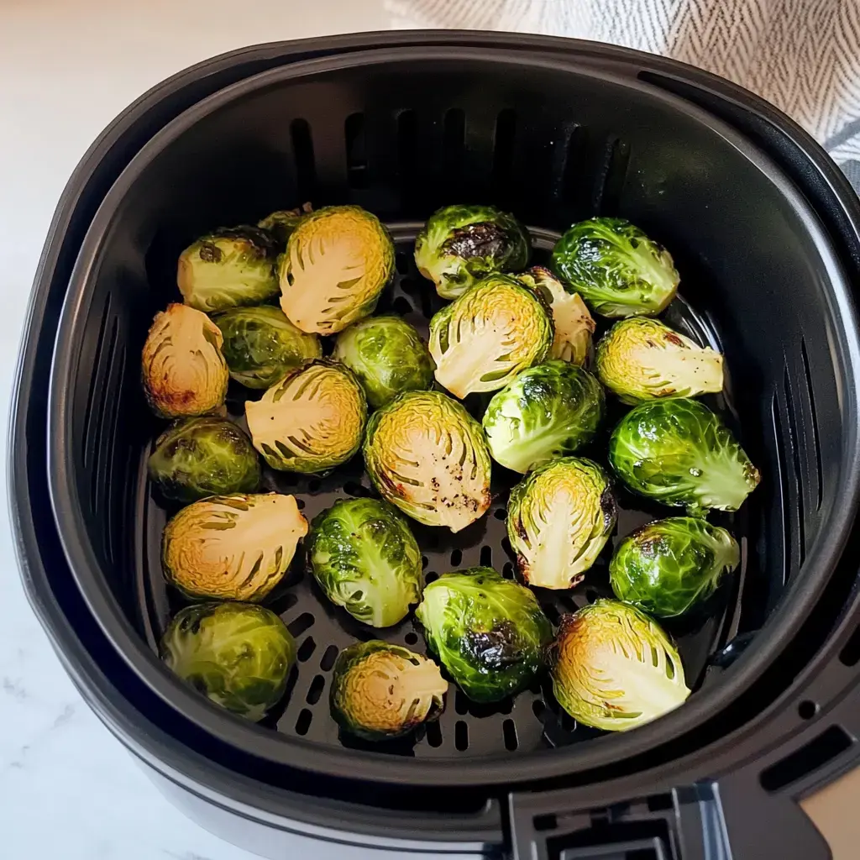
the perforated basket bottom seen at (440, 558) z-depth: 388 millimetres
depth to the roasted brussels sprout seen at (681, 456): 375 millimetres
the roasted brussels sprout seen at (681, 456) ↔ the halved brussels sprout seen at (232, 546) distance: 128 millimetres
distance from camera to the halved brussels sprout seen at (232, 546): 365 millimetres
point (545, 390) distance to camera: 379 millimetres
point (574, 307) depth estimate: 410 millimetres
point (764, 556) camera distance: 385 millimetres
